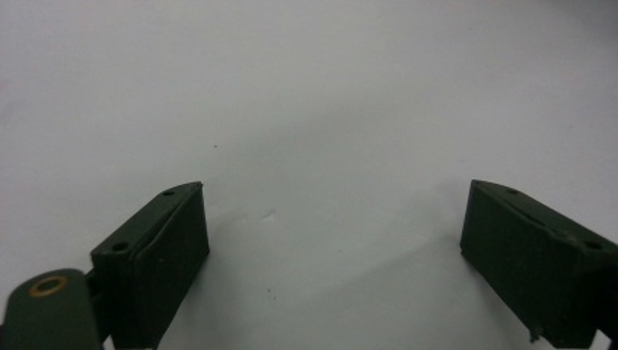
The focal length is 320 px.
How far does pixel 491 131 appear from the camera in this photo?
0.407 feet

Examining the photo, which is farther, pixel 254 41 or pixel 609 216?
pixel 254 41

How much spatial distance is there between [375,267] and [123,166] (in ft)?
0.315

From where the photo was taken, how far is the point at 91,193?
110mm

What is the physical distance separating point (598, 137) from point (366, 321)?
11.7 centimetres

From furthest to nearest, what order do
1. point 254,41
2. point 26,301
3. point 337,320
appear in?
point 254,41, point 337,320, point 26,301

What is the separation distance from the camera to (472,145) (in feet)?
0.396

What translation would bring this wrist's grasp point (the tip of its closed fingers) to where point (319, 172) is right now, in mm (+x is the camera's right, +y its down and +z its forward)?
(-6, -7, 2)

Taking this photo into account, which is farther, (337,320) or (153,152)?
(153,152)

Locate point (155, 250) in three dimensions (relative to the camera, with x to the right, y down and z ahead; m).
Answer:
(-0.029, 0.014, 0.060)

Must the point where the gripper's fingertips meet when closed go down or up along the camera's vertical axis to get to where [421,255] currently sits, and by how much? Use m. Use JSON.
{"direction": "down", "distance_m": 0.019}

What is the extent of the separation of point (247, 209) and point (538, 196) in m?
0.101

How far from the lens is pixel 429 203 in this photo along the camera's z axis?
0.108 meters

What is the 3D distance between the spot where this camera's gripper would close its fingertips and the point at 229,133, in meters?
0.048

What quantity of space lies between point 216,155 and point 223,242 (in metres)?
0.035

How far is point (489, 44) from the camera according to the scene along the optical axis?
0.495 ft

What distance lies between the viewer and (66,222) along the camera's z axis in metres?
0.105

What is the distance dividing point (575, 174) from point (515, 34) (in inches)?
3.17

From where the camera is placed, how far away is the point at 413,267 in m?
0.097

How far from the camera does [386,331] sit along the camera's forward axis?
0.088m

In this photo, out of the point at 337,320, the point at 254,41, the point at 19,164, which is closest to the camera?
the point at 337,320

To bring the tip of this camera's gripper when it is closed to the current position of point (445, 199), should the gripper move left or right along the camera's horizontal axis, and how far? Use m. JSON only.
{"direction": "right", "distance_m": 0.037}

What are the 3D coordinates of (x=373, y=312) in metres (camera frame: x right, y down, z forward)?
(0.019, 0.040, 0.091)

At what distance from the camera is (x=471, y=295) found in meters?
0.093

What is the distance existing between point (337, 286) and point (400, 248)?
2.4 centimetres

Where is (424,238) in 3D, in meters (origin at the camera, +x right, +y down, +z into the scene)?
(0.038, 0.021, 0.102)

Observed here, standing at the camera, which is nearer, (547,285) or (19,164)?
(547,285)
